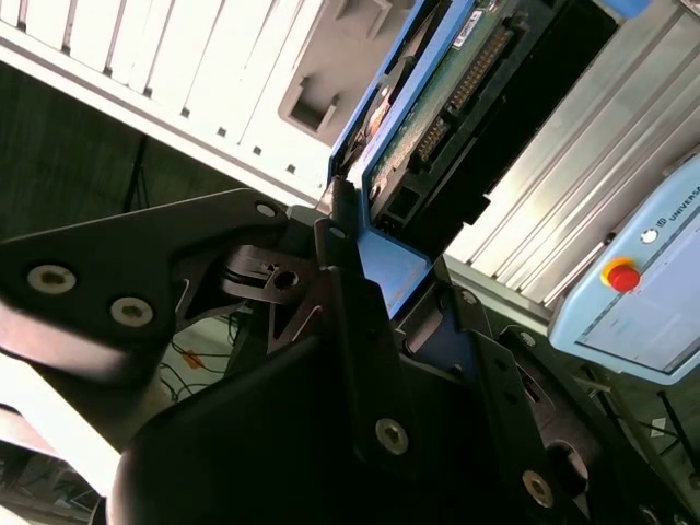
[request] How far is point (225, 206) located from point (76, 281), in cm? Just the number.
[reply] 4.1
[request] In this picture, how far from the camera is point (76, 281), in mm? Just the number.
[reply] 69
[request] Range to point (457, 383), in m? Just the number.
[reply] 0.093
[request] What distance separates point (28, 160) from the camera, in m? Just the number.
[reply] 1.303
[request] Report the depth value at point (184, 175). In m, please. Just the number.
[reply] 1.311
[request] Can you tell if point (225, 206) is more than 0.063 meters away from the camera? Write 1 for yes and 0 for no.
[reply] 1
